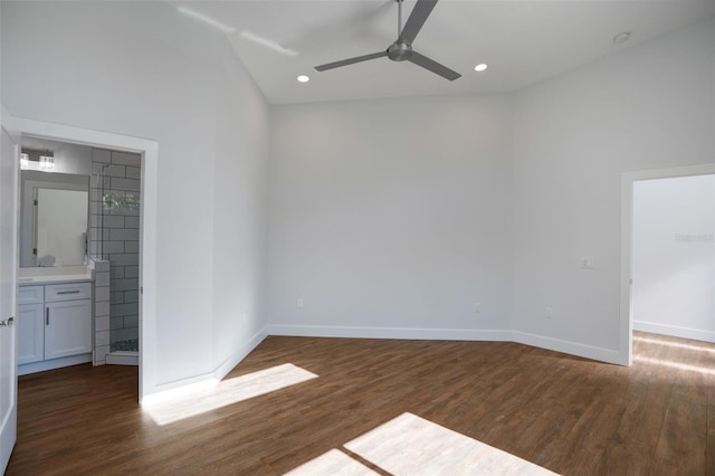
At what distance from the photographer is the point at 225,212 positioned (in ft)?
10.6

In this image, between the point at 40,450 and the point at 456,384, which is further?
the point at 456,384

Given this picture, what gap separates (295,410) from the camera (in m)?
2.54

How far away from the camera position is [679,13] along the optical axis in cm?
293

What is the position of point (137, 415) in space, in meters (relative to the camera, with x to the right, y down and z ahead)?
(-1.63, 1.32, 2.44)

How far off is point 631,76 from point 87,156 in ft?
19.8

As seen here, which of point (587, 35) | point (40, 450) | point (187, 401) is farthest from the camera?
point (587, 35)

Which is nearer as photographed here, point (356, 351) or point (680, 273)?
point (356, 351)

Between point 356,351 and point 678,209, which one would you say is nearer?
point 356,351

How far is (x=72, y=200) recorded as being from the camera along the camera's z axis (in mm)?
3758

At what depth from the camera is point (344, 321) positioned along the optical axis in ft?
15.0

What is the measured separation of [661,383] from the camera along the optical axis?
10.1 feet

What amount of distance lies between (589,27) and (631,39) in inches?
25.0

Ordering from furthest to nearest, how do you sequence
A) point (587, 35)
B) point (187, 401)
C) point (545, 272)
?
1. point (545, 272)
2. point (587, 35)
3. point (187, 401)

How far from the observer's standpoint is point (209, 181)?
9.77 ft

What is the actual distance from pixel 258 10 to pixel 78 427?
137 inches

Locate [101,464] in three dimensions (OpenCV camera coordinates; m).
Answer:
(-1.48, 1.30, 1.90)

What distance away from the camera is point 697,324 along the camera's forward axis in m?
4.58

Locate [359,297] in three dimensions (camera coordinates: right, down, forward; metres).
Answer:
(0.02, 0.83, 4.55)

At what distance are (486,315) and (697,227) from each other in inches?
131

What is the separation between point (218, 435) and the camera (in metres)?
2.21

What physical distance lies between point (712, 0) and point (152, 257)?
5.19m

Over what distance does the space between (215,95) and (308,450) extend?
118 inches
